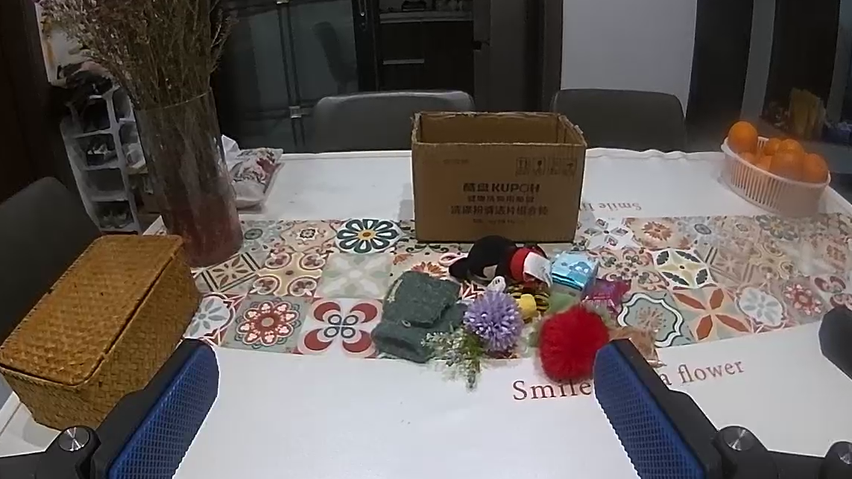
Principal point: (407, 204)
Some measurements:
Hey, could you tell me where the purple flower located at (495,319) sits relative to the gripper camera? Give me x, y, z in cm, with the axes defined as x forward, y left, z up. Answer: (44.1, -8.9, -10.6)
